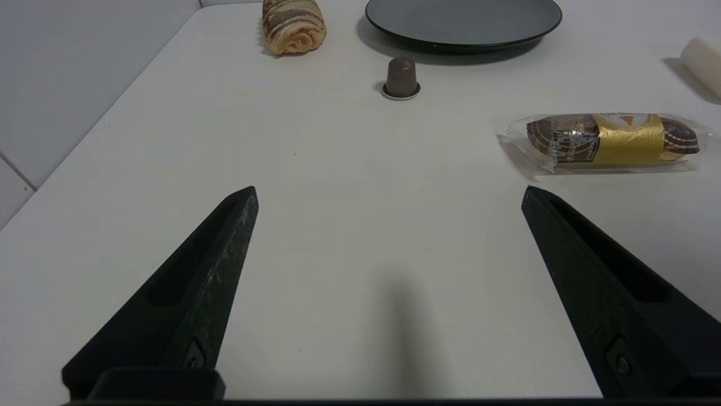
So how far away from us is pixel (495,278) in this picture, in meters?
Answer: approximately 0.201 meters
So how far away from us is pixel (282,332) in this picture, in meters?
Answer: approximately 0.188 meters
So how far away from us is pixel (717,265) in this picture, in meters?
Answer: approximately 0.200 meters
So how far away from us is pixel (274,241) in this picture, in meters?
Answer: approximately 0.228 meters
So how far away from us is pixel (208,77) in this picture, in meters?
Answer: approximately 0.382 meters
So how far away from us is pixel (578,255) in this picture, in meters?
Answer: approximately 0.090 meters
